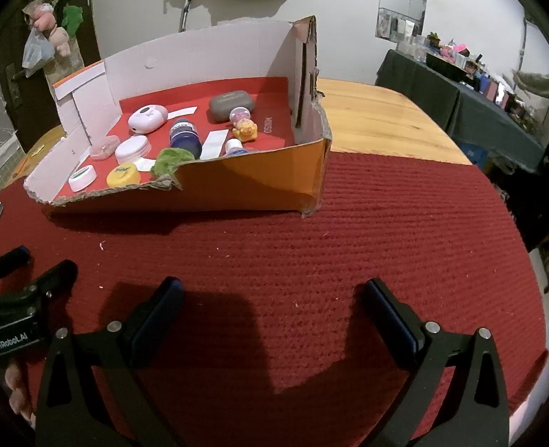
### What's the distance between the round wooden table at pixel 373,115 and the grey case at pixel 231,104?
[1] 110 millimeters
[2] 191 millimeters
2

### Which is farther from the spot the photo was taken from, the yellow lid at pixel 123,175 or the round wooden table at pixel 373,115?
[1] the yellow lid
[2] the round wooden table
2

### Depth of the lilac round case at pixel 147,118 from the viewer?
[1] 197 millimeters
[2] 337 millimeters
1

### Check if the green fuzzy ball at pixel 169,161 is closer to camera than the grey case at pixel 231,104.
[1] No
[2] Yes
2

